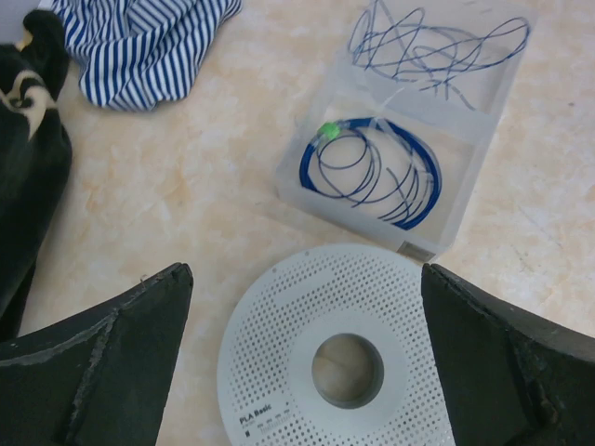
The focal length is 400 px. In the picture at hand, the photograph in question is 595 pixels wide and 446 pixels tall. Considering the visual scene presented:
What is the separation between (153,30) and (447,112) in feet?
1.10

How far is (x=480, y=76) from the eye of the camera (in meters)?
0.45

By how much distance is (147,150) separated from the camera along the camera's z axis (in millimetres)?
450

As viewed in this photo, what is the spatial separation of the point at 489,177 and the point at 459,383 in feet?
1.17

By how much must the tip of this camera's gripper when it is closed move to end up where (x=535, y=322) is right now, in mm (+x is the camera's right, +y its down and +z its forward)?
(52, 4, -58)

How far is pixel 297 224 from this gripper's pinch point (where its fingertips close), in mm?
263

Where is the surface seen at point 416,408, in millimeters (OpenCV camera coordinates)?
(87, 136, 291)

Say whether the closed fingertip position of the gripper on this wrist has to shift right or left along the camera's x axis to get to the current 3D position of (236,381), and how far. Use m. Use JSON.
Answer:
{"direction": "left", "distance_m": 0.049}

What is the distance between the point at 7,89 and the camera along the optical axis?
416 mm

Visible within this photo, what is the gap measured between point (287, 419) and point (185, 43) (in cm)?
39.9

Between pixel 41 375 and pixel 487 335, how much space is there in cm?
9.1

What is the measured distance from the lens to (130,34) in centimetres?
45.9

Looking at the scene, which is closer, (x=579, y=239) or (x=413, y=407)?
(x=413, y=407)

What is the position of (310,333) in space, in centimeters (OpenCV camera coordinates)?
(1.0, 8.5, 31.2)

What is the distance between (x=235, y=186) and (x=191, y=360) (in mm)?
178

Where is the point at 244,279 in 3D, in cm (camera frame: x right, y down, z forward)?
(-5.2, 5.5, 39.6)

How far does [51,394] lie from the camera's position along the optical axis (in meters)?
0.07

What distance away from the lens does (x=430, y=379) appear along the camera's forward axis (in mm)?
296

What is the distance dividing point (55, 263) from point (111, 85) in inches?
8.04

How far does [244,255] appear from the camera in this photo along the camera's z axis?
1.325ft

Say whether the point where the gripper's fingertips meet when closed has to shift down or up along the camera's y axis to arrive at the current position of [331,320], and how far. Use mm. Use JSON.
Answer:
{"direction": "down", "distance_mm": 57}

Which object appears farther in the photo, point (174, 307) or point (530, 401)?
point (174, 307)

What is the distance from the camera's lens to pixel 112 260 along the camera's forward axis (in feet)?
1.34

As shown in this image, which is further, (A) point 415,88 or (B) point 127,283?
(A) point 415,88

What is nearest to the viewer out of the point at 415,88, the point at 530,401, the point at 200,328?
the point at 530,401

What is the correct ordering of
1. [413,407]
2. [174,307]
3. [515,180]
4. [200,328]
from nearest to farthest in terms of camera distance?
1. [174,307]
2. [413,407]
3. [200,328]
4. [515,180]

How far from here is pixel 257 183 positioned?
0.43 meters
